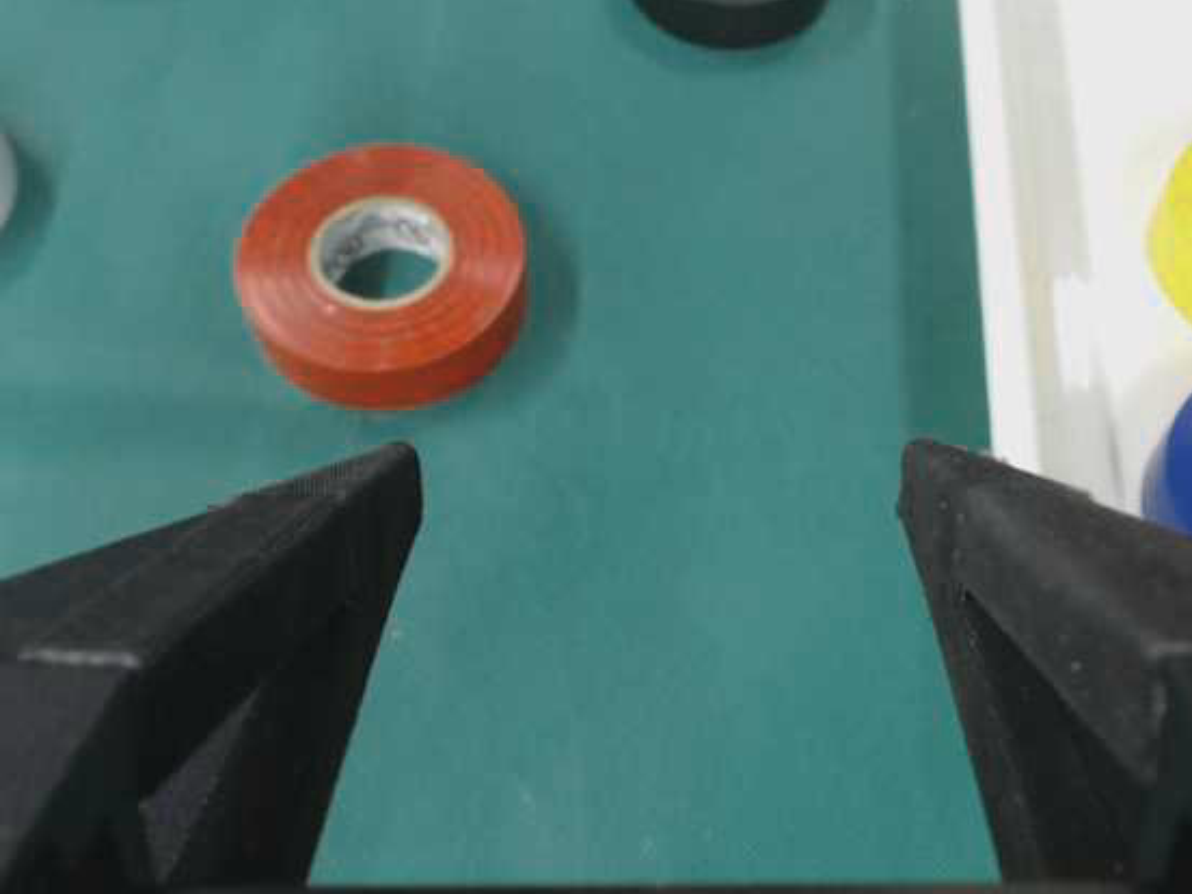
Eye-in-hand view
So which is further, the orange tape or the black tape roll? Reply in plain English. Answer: For the orange tape versus the black tape roll, the deeper object is the black tape roll.
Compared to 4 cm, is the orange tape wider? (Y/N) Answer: Y.
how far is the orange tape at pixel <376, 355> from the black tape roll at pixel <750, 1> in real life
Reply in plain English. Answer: The distance from the black tape roll at pixel <750, 1> to the orange tape at pixel <376, 355> is 15.7 cm.
